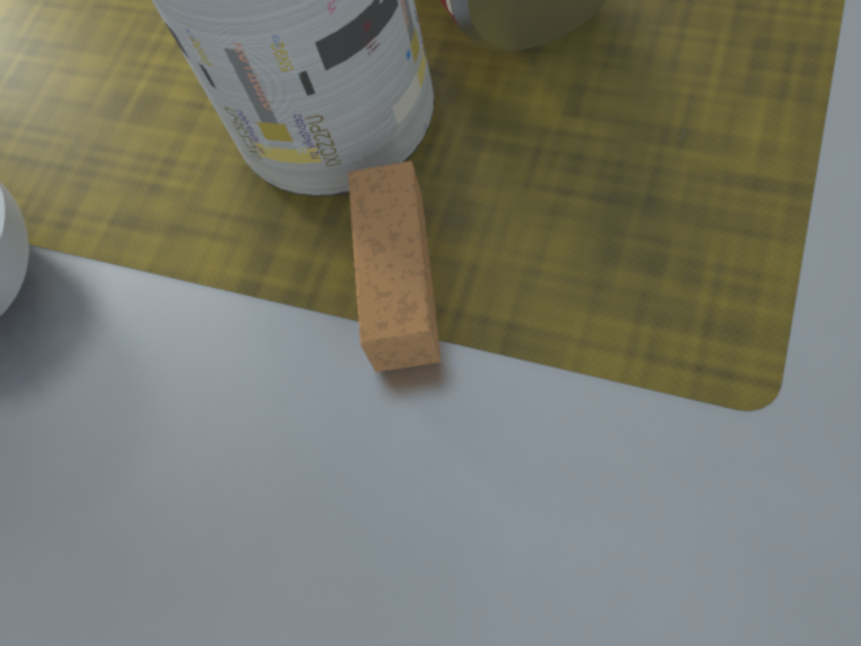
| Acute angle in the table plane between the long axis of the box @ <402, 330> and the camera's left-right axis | 84° |
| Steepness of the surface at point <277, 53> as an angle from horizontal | 90° |
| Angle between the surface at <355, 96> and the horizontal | 90° |
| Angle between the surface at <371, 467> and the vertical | 90° |
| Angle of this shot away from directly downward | 26° |
